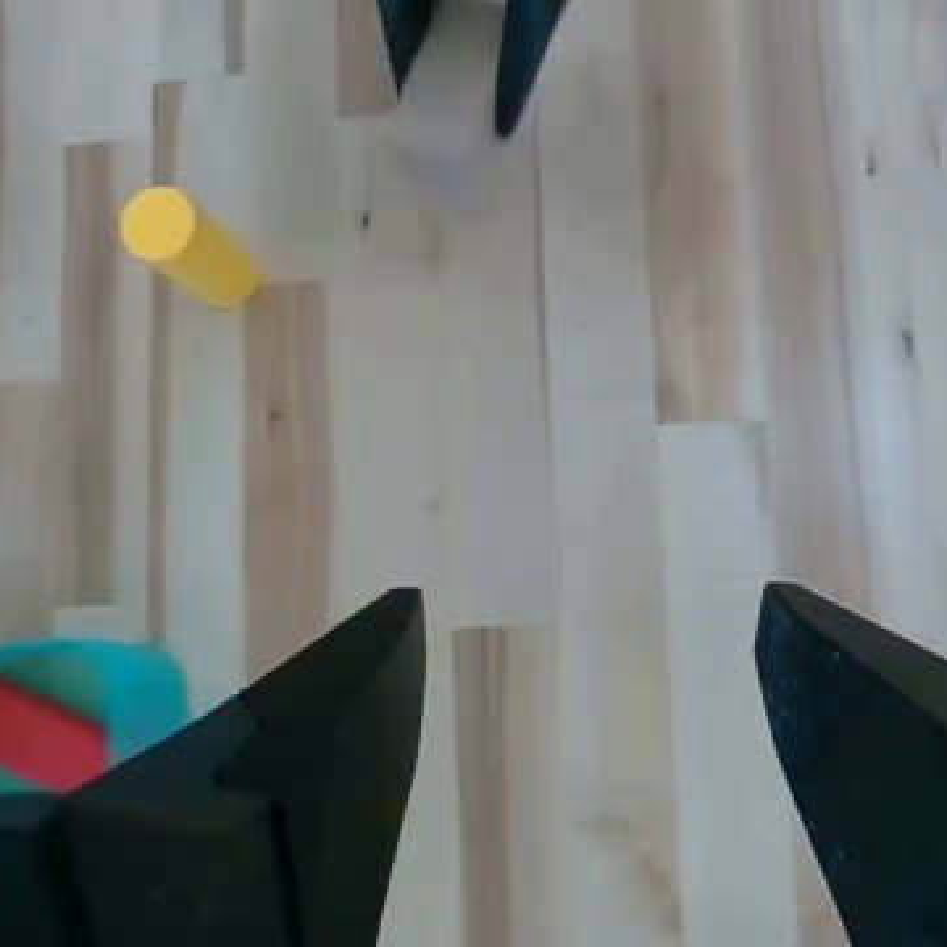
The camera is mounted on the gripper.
The yellow cylinder less wide than 2.3 inches? Format: JSON
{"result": true}
how big is the yellow cylinder lengthwise
[inches] Format: JSON
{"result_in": 2.4}
